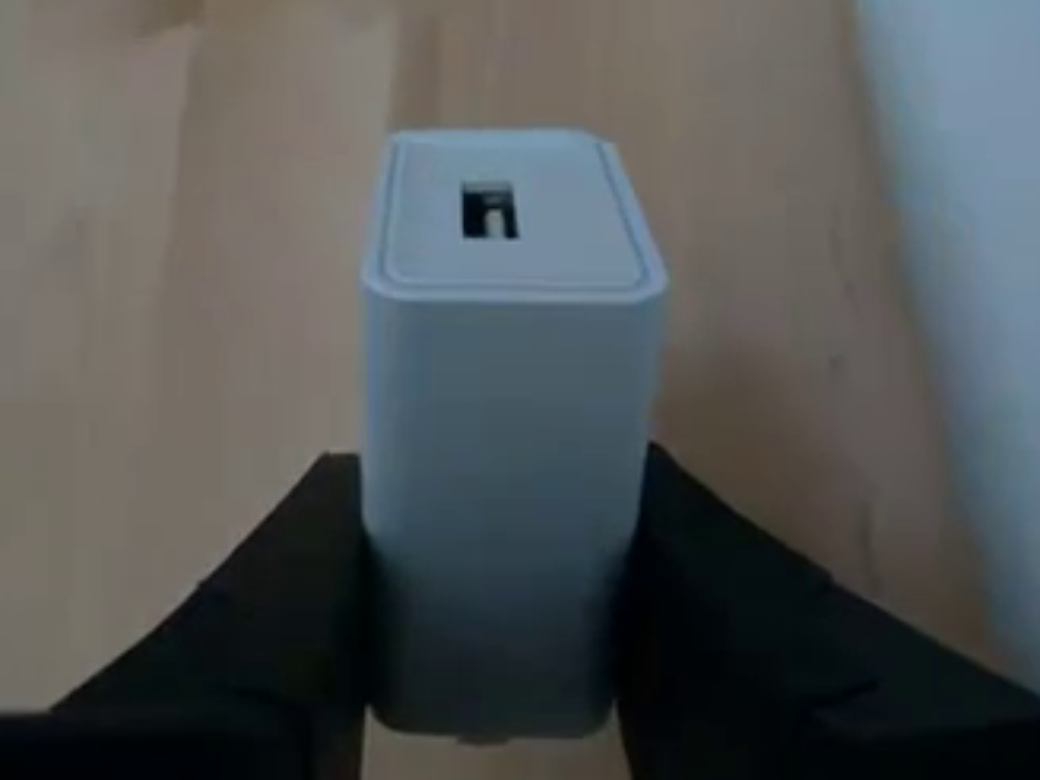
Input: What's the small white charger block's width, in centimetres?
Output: Around 2.1 centimetres across.
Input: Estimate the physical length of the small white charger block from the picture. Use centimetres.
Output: My estimate is 5.4 centimetres.
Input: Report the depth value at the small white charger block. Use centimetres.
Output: Somewhere near 7.5 centimetres.
